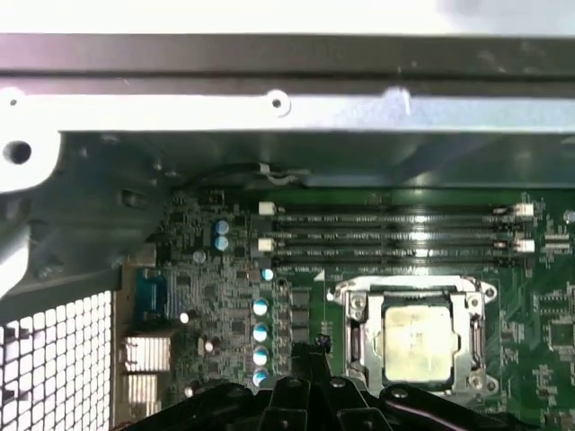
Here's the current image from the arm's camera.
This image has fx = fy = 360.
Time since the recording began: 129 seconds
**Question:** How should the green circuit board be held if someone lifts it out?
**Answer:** By its edges, avoiding the components

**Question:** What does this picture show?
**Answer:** It shows the inside of a computer case from above, with a green motherboard, a processor in its socket, memory slots and a dark gripper at the bottom edge.

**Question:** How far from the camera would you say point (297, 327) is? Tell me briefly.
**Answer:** I'd say 21.0 centimetres.

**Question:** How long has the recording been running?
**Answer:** The recording has been running for 129 seconds.

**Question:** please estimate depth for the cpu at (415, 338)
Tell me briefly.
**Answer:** Estimated at 20.7 centimetres.

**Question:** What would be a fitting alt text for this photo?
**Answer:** A robot gripper reaches over electronics inside a metal case.

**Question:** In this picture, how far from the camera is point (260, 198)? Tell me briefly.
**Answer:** 21.8 centimetres, roughly.

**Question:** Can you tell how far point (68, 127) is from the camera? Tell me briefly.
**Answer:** I'd estimate 6.7 centimetres.

